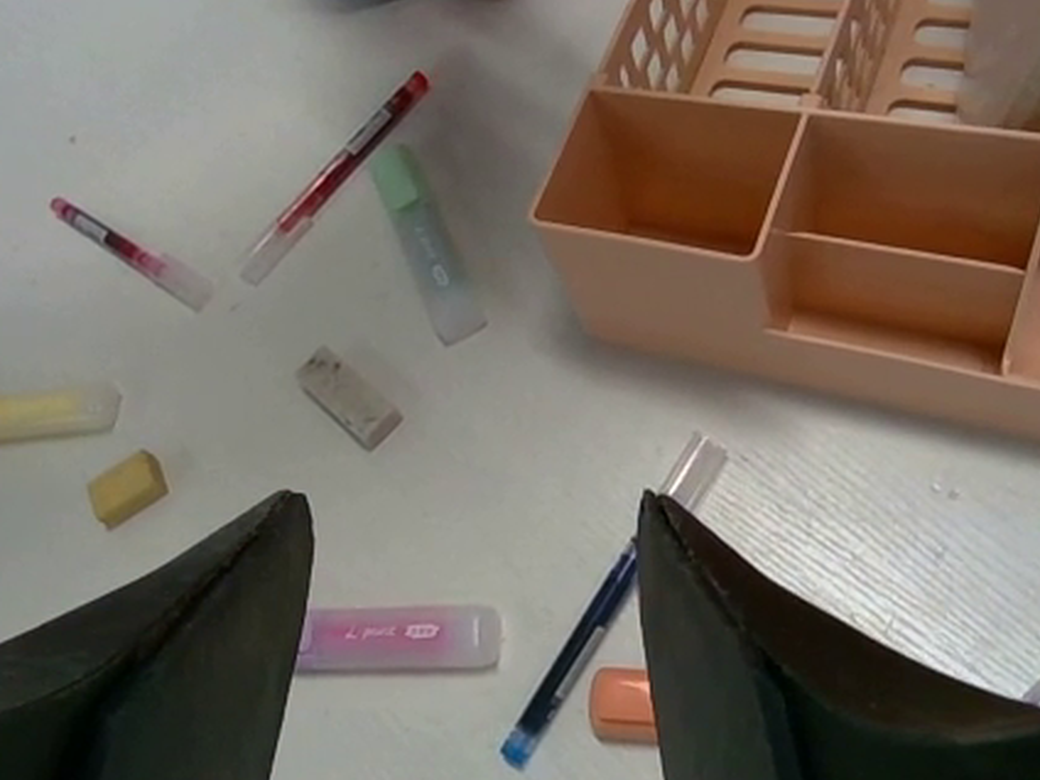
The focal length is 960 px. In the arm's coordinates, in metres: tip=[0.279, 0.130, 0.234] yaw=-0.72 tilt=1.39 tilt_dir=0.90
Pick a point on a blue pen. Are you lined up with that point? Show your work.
Blue pen: at (572, 653)
Going straight down, the gripper lands at: (675, 745)
Error right in the image ≈ -0.035 m
Error up in the image ≈ 0.033 m
Image right, in the arm's axes = (cos(yaw), sin(yaw)) = (cos(-0.72), sin(-0.72)) = (0.752, -0.659)
Image up, in the arm's axes = (-sin(yaw), cos(yaw)) = (0.659, 0.752)
Move = error right · image right + error up · image up = -0.035 · (0.752, -0.659) + 0.033 · (0.659, 0.752) = (-0.005, 0.048) m
Target = tip + move = (0.279, 0.130) + (-0.005, 0.048) = (0.274, 0.178) m
Distance to move = √((-0.005)² + 0.048²) = 0.048 m
Lined up (within 0.02 m)? 0.048 ≥ 0.02, so no
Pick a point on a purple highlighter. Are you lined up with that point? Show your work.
Purple highlighter: at (398, 638)
Going straight down, the gripper lands at: (675, 745)
Error right in the image ≈ -0.102 m
Error up in the image ≈ 0.042 m
Image right, in the arm's axes = (cos(yaw), sin(yaw)) = (cos(-0.72), sin(-0.72)) = (0.752, -0.659)
Image up, in the arm's axes = (-sin(yaw), cos(yaw)) = (0.659, 0.752)
Move = error right · image right + error up · image up = -0.102 · (0.752, -0.659) + 0.042 · (0.659, 0.752) = (-0.049, 0.099) m
Target = tip + move = (0.279, 0.130) + (-0.049, 0.099) = (0.230, 0.229) m
Distance to move = √((-0.049)² + 0.099²) = 0.110 m
Lined up (within 0.02 m)? 0.110 ≥ 0.02, so no
